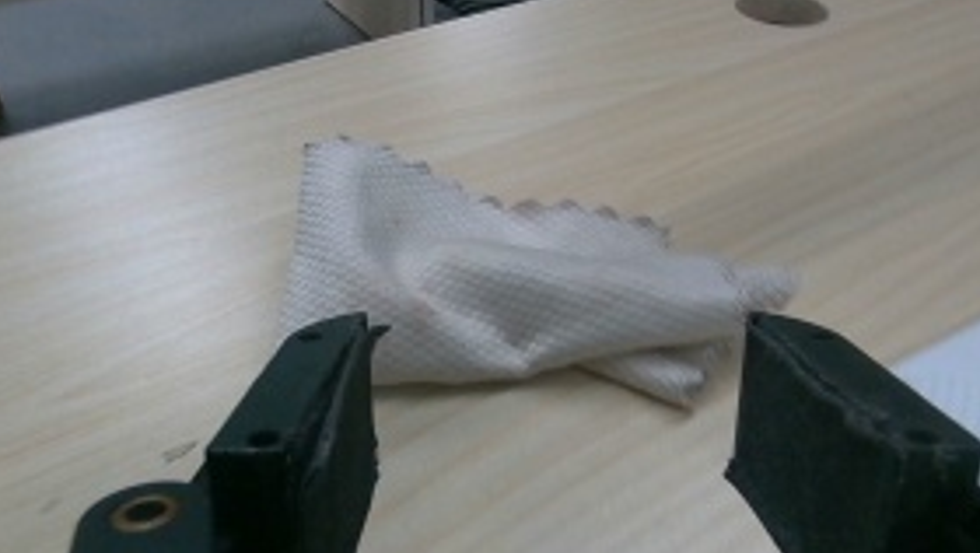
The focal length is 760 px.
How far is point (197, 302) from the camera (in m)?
0.248
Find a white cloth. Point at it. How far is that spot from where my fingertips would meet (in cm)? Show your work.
Where the fingertips would meet: pixel (560, 366), depth ≈ 11.4 cm
White cloth: pixel (519, 288), depth ≈ 21.6 cm
Ahead = object depth - fingertip depth = 21.6 - 11.4 = 10.2 cm
Right of the fingertips ≈ -0.3 cm
Down from the fingertips ≈ -1.5 cm
Distance = √(ahead² + right² + down²) = √(10.2² + (-0.3)² + (-1.5)²) = 10.3 cm
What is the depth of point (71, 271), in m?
0.260
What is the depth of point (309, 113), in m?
0.337
